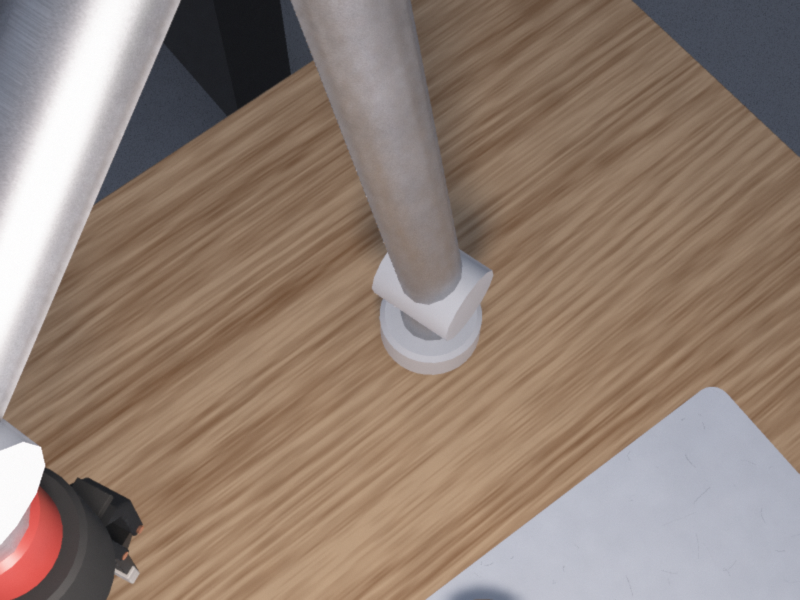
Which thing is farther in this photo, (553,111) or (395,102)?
(553,111)

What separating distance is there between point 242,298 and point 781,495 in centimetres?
45.0

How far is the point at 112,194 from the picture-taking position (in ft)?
3.409

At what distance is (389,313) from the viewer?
95.7 centimetres

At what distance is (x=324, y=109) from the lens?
1072 mm

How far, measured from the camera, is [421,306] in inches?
34.62

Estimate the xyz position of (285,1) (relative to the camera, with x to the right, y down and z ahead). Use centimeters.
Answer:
(-21.0, -54.7, 225.0)

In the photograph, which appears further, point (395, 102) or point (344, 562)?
point (344, 562)

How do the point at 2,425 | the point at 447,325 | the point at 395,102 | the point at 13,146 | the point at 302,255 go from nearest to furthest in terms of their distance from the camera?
the point at 13,146, the point at 2,425, the point at 395,102, the point at 447,325, the point at 302,255

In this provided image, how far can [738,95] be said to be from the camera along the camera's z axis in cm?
216.8

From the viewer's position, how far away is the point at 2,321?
14.44 inches

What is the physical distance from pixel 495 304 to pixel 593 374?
97 mm

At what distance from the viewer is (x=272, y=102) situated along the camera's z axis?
1.075m

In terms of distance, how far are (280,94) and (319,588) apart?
17.00 inches

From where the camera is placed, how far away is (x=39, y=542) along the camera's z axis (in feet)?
1.566

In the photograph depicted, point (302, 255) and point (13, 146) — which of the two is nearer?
point (13, 146)

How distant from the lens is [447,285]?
2.779 feet

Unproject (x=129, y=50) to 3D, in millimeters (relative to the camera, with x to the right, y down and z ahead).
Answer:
(-75, -69, 339)

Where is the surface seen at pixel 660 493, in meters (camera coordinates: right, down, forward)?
(0.198, 0.147, 0.935)

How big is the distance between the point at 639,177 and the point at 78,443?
0.510m

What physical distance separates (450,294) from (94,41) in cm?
55.4

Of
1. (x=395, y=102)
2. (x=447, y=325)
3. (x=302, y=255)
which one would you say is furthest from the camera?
(x=302, y=255)

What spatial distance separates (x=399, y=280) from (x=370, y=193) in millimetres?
183
